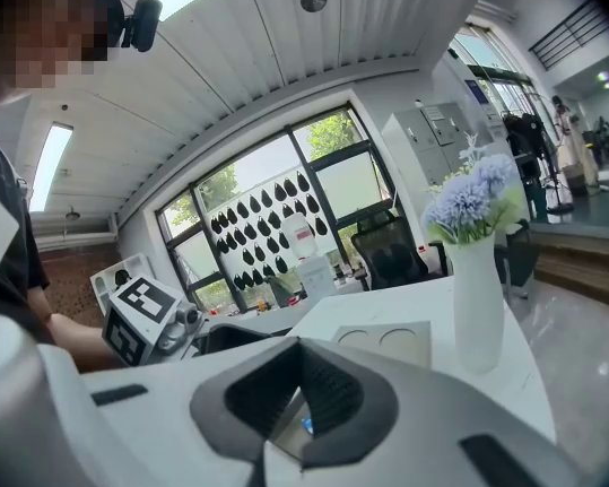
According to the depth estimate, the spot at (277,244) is 234 centimeters from the camera.
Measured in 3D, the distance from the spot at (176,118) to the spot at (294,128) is 149 centimeters.
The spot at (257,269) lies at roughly 241 centimeters from the camera.
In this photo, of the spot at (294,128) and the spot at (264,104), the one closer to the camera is the spot at (264,104).
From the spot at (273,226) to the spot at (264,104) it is 158 centimeters.
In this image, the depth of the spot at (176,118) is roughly 142 centimeters.
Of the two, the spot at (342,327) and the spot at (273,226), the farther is the spot at (273,226).
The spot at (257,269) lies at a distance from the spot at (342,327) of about 212 centimeters.
